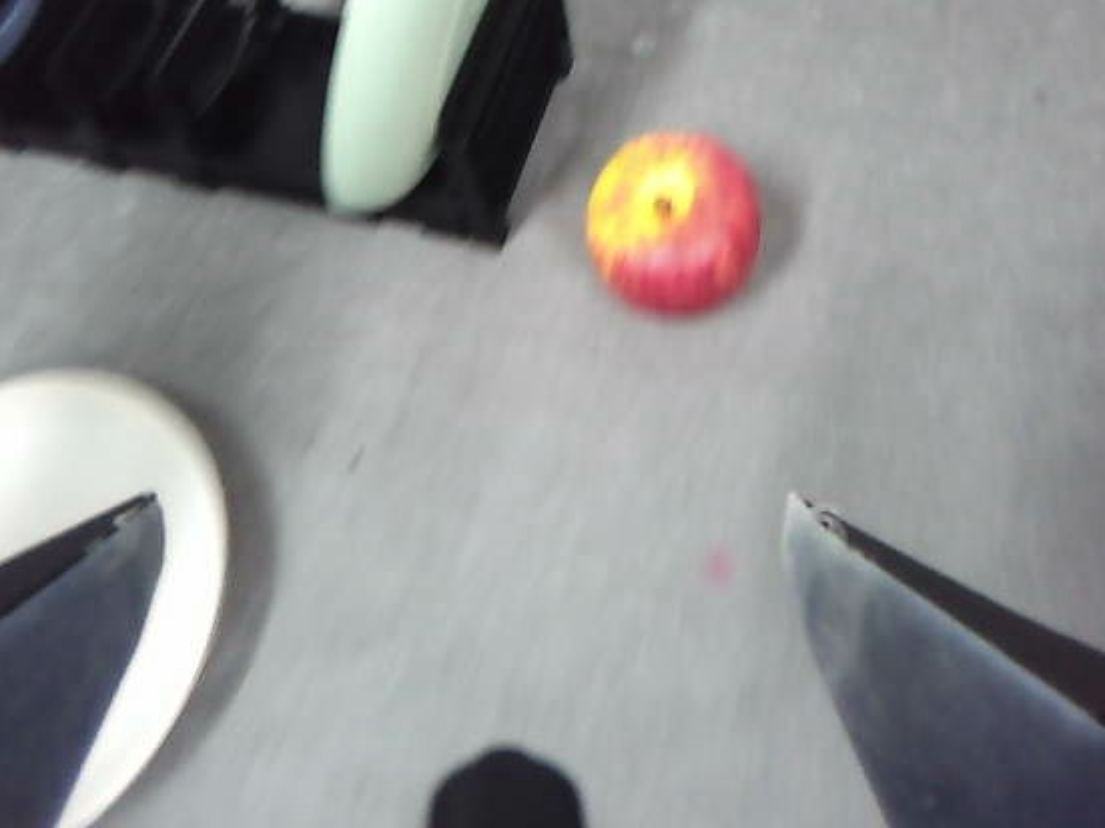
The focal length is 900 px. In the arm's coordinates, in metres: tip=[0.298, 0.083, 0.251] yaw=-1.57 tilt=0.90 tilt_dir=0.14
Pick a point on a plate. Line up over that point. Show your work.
Plate: pixel (19, 530)
Going straight down, the gripper lands at: (602, 725)
Gap right in the image ~ -0.261 m
Gap up in the image ~ 0.087 m
Image right, in the arm's axes = (cos(yaw), sin(yaw)) = (cos(-1.57), sin(-1.57)) = (0.001, -1.000)
Image up, in the arm's axes = (-sin(yaw), cos(yaw)) = (1.000, 0.001)
Move = gap right * image right + gap up * image up = -0.261 * (0.001, -1.000) + 0.087 * (1.000, 0.001) = (0.087, 0.261) m
Goal = tip + move = (0.298, 0.083) + (0.087, 0.261) = (0.385, 0.344) m
Distance to move = sqrt(0.087**2 + 0.261**2) = 0.275 m
Lined up before moving (within 0.02 m)? 0.275 >= 0.02, so no
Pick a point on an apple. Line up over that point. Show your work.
Apple: pixel (674, 221)
Going straight down, the gripper lands at: (602, 725)
Gap right in the image ~ 0.042 m
Gap up in the image ~ 0.171 m
Image right, in the arm's axes = (cos(yaw), sin(yaw)) = (cos(-1.57), sin(-1.57)) = (0.001, -1.000)
Image up, in the arm's axes = (-sin(yaw), cos(yaw)) = (1.000, 0.001)
Move = gap right * image right + gap up * image up = 0.042 * (0.001, -1.000) + 0.171 * (1.000, 0.001) = (0.171, -0.042) m
Goal = tip + move = (0.298, 0.083) + (0.171, -0.042) = (0.469, 0.041) m
Distance to move = sqrt(0.171**2 + (-0.042)**2) = 0.176 m
Lined up before moving (within 0.02 m)? 0.176 >= 0.02, so no
